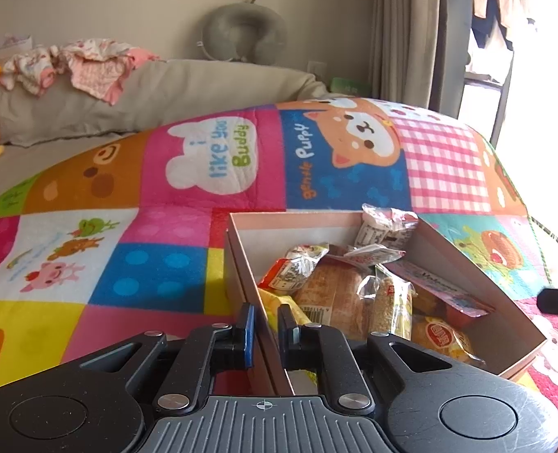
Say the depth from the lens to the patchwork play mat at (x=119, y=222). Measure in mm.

roughly 354 mm

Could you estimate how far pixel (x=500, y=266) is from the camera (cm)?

roughly 36.7 cm

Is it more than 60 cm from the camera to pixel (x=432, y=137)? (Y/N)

N

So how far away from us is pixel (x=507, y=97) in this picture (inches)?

roughly 79.1 in

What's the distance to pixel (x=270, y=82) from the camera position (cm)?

roughly 98.2 cm

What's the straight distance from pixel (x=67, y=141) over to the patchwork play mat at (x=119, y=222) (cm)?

roughly 84.1 cm

